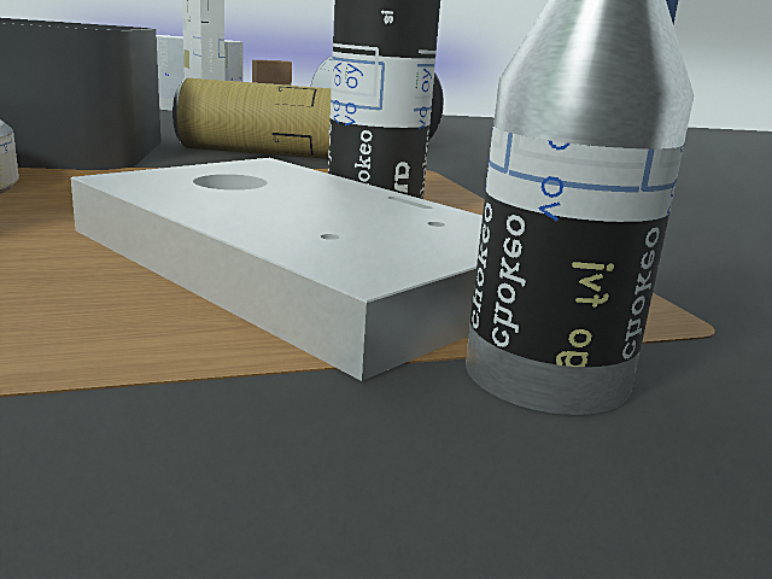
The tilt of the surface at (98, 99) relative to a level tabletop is 90 degrees.
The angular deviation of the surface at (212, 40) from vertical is 0 degrees.
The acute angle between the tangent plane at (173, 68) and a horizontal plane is 90 degrees.
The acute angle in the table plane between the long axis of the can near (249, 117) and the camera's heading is 88 degrees.
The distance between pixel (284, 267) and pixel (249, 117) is 32.7 centimetres.
